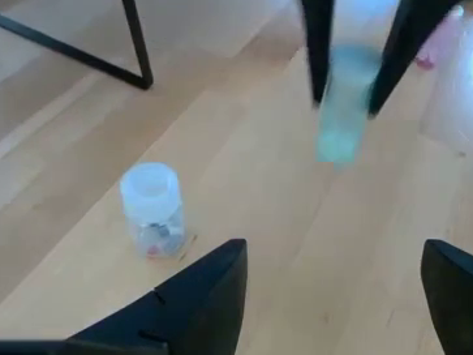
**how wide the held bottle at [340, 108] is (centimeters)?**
2.3 centimeters

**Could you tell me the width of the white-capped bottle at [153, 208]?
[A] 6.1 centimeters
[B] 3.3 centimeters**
[B] 3.3 centimeters

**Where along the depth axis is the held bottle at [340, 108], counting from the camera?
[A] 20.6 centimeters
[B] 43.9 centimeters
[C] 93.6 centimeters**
[A] 20.6 centimeters

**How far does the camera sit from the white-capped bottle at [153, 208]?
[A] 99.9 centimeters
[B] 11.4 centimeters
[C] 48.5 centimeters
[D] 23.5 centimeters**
[D] 23.5 centimeters

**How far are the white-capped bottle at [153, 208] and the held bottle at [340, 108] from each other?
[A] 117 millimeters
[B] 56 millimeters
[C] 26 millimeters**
[A] 117 millimeters

